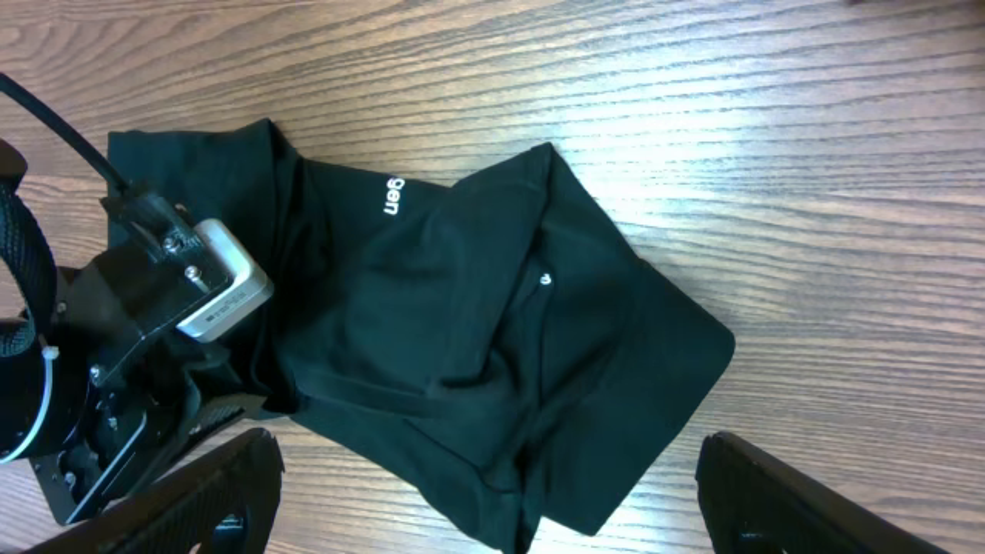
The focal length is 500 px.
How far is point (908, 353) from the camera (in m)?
0.265
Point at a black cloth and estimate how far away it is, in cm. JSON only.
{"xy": [470, 339], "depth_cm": 28.9}
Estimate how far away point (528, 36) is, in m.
0.304
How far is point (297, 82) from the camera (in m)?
0.350
